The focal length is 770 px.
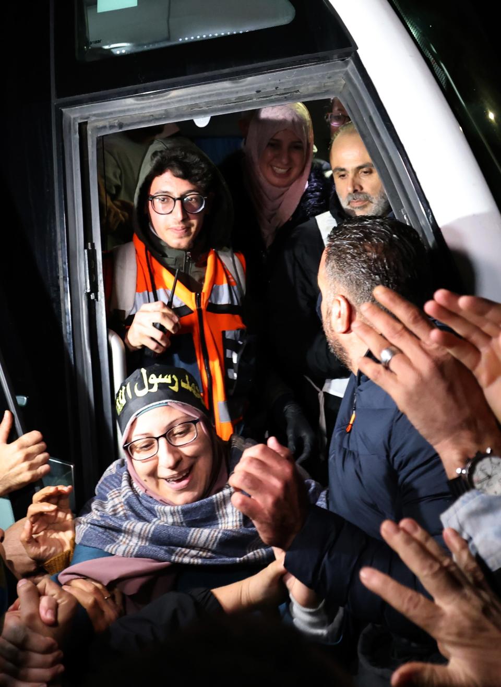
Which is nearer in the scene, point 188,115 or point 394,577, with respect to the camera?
point 394,577

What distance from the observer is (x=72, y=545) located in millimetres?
1029

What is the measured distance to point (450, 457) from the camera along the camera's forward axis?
0.72m

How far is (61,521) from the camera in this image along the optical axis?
3.43ft

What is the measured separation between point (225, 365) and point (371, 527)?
0.33 metres

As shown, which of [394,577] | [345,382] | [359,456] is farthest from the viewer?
[345,382]

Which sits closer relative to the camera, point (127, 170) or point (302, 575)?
point (302, 575)

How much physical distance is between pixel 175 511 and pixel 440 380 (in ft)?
1.42

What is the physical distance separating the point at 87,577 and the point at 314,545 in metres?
0.34

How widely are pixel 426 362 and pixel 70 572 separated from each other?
0.53m

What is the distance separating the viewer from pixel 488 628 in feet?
2.13

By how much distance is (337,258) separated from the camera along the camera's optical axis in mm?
939

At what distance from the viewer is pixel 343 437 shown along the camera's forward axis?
3.06 ft

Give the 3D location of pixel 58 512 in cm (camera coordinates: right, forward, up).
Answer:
(-26, 104, -23)

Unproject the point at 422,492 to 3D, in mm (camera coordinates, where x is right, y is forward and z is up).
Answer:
(169, 756, -146)

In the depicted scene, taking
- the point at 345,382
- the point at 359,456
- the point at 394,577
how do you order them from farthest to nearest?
the point at 345,382 > the point at 359,456 > the point at 394,577

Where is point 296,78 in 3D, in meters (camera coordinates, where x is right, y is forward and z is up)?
(0.06, 1.01, 0.35)

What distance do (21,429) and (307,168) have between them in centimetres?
56

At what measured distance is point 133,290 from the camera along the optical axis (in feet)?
3.54

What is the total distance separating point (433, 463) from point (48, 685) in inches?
18.0

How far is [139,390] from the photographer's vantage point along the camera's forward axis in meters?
1.04

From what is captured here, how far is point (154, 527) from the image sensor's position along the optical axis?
3.29 ft
